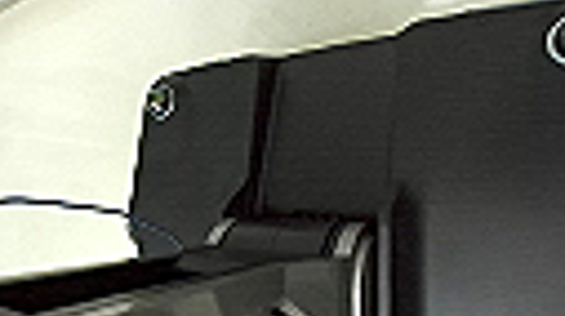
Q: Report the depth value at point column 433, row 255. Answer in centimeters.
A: 40.4 cm.
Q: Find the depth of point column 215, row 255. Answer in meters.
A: 0.349 m.
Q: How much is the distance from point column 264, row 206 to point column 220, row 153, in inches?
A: 3.9 in.
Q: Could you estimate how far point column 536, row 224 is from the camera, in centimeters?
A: 38.0 cm.
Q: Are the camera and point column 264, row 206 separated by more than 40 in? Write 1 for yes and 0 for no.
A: 0
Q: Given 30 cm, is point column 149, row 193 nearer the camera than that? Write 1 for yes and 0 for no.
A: 0
